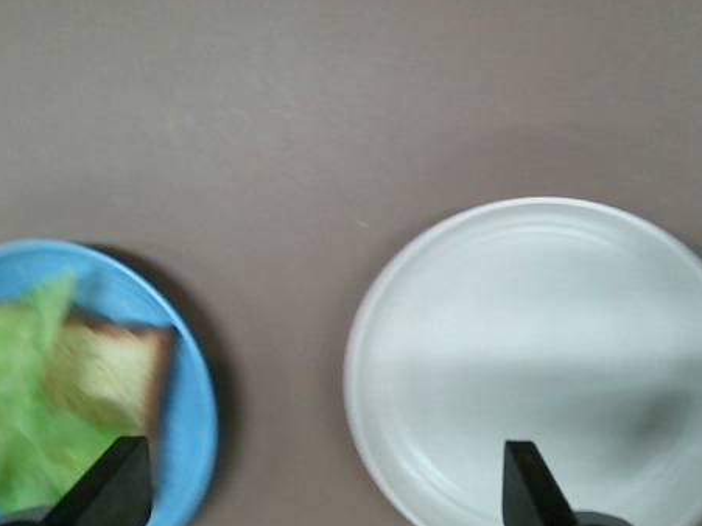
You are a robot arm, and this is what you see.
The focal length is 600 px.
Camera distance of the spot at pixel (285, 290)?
That's 34.7 centimetres.
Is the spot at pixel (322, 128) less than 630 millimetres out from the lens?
yes
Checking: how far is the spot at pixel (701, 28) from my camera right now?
The camera is 28.8 centimetres from the spot at pixel (701, 28).
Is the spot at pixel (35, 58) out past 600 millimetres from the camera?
no
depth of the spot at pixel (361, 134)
Around 32.7 centimetres.
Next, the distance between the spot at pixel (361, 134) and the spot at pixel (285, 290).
Looks like 9.8 centimetres.
